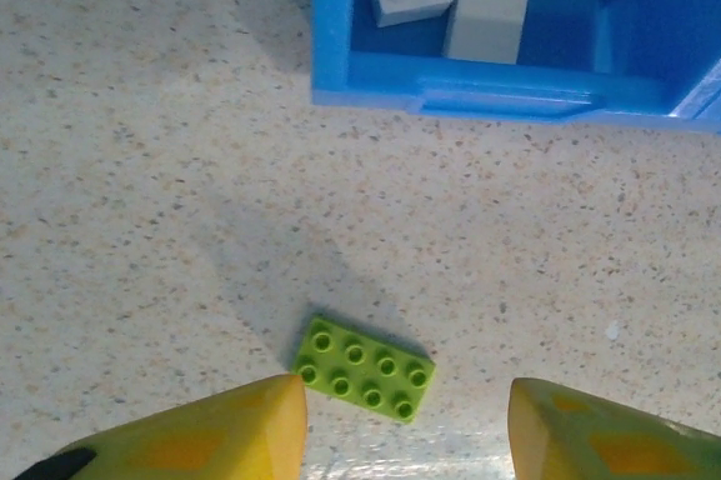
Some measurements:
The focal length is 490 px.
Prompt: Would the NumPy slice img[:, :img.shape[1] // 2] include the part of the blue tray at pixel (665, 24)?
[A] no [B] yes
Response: [A]

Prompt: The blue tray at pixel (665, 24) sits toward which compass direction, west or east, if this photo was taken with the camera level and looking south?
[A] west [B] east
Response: [A]

